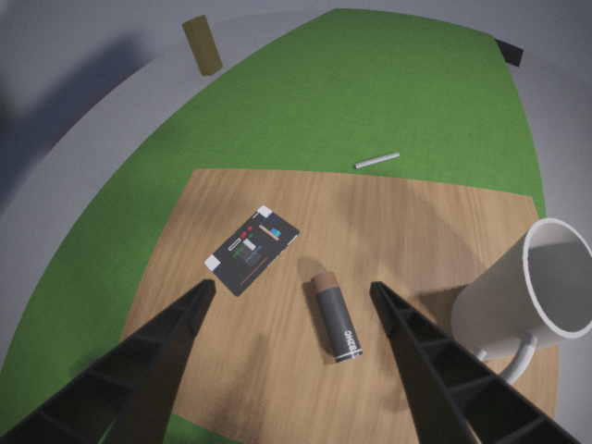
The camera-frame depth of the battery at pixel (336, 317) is 176 millimeters.
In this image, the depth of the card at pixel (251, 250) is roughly 242 millimeters.
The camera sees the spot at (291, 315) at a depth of 203 millimeters.
